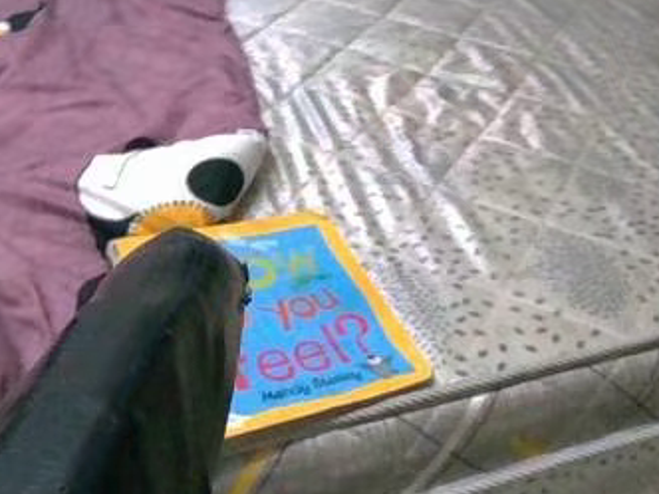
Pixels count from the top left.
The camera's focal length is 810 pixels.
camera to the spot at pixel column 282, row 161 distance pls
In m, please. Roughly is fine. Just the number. 0.71
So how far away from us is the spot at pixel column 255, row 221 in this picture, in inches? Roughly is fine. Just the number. 24
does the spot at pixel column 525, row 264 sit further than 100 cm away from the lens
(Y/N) N.
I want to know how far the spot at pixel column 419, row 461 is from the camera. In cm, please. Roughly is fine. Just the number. 51
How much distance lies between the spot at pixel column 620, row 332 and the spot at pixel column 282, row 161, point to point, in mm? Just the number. 314
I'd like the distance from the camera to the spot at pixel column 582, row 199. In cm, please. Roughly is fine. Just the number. 68
